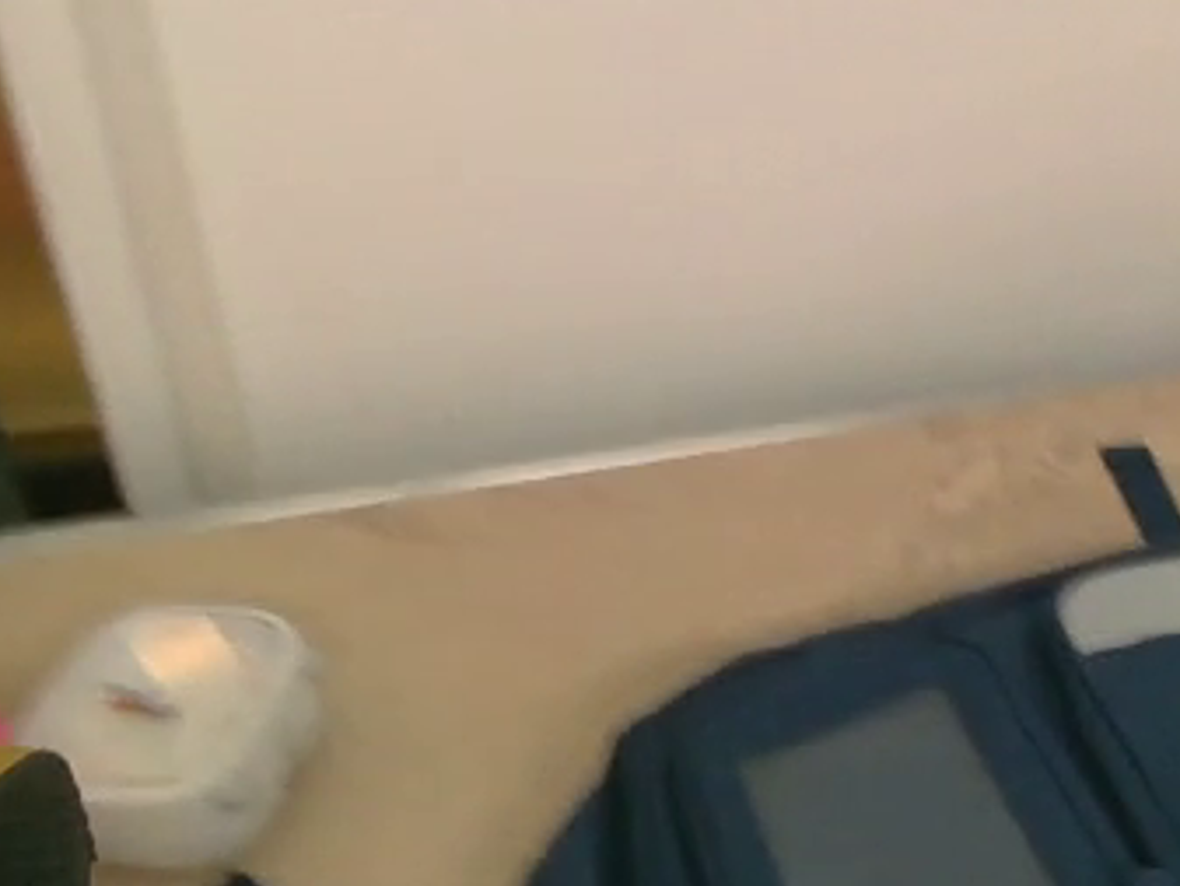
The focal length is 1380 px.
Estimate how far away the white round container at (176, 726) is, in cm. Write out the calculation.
True size ≈ 9.5 cm
Edges: (77, 643), (278, 811)
Size in the image = √((278 − 77)² + (811 − 643)²) = 262 px
Distance from the camera = focal length × true size ÷ size in the image = 1380 × 9.5 ÷ 262 = 50.0 cm
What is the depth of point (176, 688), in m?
0.480
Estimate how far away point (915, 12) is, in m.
0.624
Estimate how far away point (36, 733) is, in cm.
46.1
